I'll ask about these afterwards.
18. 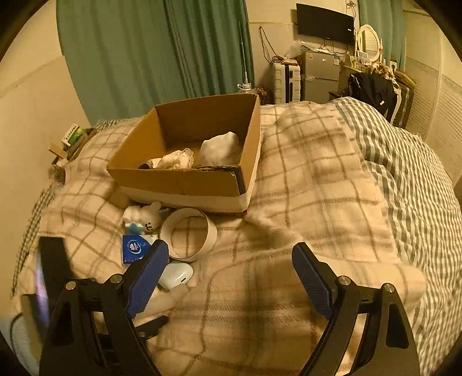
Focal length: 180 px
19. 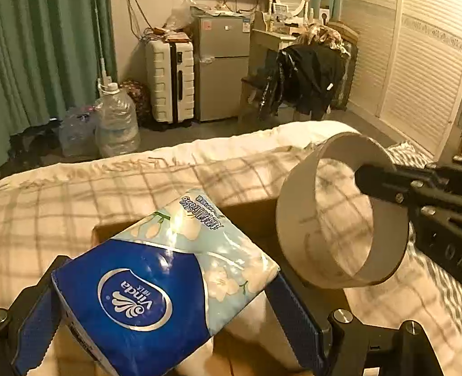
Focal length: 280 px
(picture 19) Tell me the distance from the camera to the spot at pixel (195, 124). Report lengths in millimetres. 2011 millimetres
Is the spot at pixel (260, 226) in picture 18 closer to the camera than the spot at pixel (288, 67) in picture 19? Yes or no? yes
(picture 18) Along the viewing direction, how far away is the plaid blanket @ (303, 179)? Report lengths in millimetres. 257 millimetres
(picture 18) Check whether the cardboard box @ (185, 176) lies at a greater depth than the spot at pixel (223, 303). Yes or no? yes
